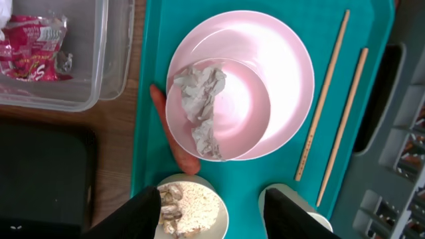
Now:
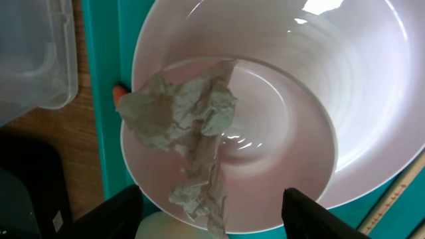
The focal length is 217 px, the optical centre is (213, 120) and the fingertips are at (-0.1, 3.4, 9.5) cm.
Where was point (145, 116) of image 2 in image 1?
[187, 83]
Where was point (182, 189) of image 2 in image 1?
[199, 129]
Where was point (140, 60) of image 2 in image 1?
[174, 63]
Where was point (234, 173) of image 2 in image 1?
[220, 136]
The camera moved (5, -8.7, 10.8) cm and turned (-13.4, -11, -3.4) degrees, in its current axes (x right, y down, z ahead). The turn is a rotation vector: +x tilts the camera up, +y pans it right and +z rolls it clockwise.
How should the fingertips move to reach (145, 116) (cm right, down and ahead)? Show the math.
Match in image 1: (187, 83)
Lens distortion: small
Corrected for the turn = (187, 83) rotated by (13.4, 11, 3.4) degrees = (233, 27)
Disparity in y = 27 − 116 = -89 px
Pixels from centre = 27 − 120 = -93 px
Depth = (focal length × move down − pixels from centre × move ahead) ÷ disparity = (217 × (-8.7) − (-93) × 10.8) ÷ (-89) = (-1887.9 − (-1004.4)) ÷ (-89) = -883.5 ÷ (-89) = 9.9 cm
Right of the camera = (x − centre x) × depth ÷ focal length = (145 − 213) × 9.9 ÷ 217 = -3.1 cm
Down from the camera = (y − centre y) × depth ÷ focal length = (116 − 120) × 9.9 ÷ 217 = -0.2 cm
From the fingertips = (right, down, depth) − fingertips = (-3.1, -0.2, 9.9) − (-0.1, 3.4, 9.5) = (-3.0, -3.6, 0.4) cm
Would closing now pinch that exact spot? no
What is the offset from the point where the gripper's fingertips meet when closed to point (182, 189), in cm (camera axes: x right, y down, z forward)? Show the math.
Match in image 1: (199, 129)
Lens distortion: small
Corrected for the turn = (199, 129) rotated by (13.4, 11, 3.4) degrees = (242, 78)
Disparity in y = 78 − 189 = -111 px
Pixels from centre = 78 − 120 = -42 px
Depth = (focal length × move down − pixels from centre × move ahead) ÷ disparity = (217 × (-8.7) − (-42) × 10.8) ÷ (-111) = (-1887.9 − (-453.6)) ÷ (-111) = -1434.3 ÷ (-111) = 12.9 cm
Right of the camera = (x − centre x) × depth ÷ focal length = (182 − 213) × 12.9 ÷ 217 = -1.8 cm
Down from the camera = (y − centre y) × depth ÷ focal length = (189 − 120) × 12.9 ÷ 217 = 4.1 cm
From the fingertips = (right, down, depth) − fingertips = (-1.8, 4.1, 12.9) − (-0.1, 3.4, 9.5) = (-1.7, 0.7, 3.4) cm
Would closing now pinch that exact spot? no
